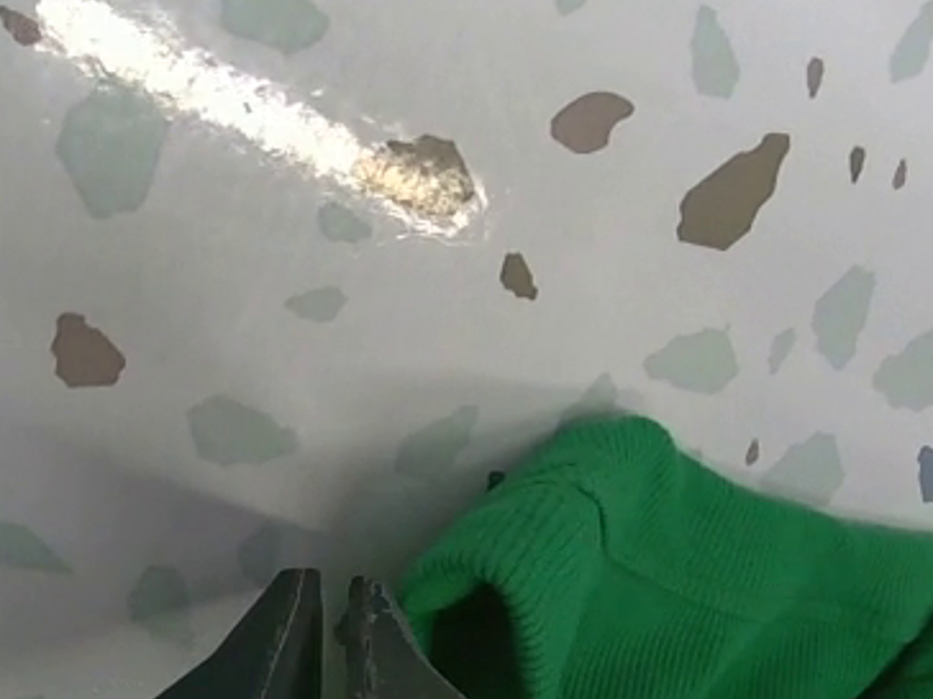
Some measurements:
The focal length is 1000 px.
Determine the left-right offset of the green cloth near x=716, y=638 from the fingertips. 70 mm right.
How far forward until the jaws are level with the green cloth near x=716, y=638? 14 mm.
